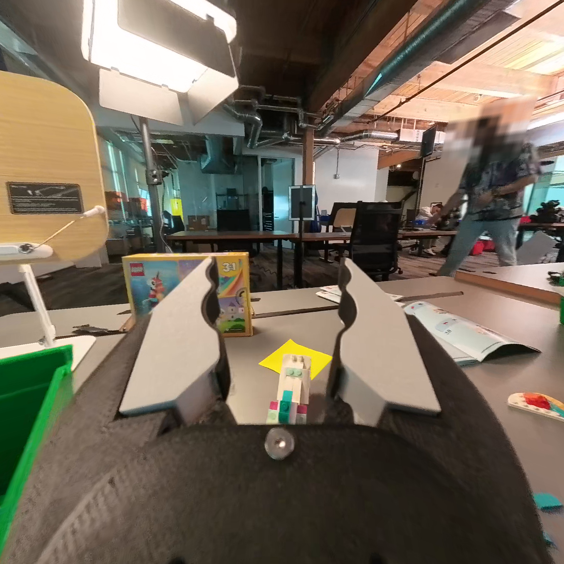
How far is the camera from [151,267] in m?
0.37

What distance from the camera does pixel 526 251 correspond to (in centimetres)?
340.0

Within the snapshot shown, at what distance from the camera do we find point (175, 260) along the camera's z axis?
36.8cm

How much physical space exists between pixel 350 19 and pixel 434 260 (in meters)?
4.19

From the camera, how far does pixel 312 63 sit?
3.58 metres

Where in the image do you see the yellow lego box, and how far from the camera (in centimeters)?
[235,293], 38.7 centimeters

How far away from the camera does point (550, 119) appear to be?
14.868 ft

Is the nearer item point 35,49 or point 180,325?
point 180,325

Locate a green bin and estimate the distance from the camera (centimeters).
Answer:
[27, 412], 17.5 centimeters

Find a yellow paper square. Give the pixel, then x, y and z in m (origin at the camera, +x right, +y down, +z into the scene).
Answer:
(317,355), at (0.053, 0.109, 0.351)

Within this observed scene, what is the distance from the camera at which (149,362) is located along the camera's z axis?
0.07m

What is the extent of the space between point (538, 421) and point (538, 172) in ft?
8.97

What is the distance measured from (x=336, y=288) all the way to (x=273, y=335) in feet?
0.99

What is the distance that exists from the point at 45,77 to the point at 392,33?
15.670ft

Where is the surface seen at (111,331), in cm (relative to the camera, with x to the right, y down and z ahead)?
(-31.2, 9.0, 43.3)

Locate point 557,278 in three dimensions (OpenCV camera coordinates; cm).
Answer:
(68.2, -0.8, 58.6)

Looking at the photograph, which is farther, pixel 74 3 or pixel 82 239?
pixel 74 3

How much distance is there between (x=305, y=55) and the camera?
3.49m

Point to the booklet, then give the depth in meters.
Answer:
[457,332], 0.381 meters

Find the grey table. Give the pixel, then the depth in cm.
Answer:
(503, 366), 32.3 cm

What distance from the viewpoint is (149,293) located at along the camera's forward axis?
377 millimetres

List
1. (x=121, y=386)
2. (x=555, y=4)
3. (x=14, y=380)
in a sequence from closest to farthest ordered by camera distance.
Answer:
(x=121, y=386)
(x=14, y=380)
(x=555, y=4)

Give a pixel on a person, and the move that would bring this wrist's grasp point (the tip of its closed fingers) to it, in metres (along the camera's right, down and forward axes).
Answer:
(488, 213), offset (1.952, -0.631, 2.087)
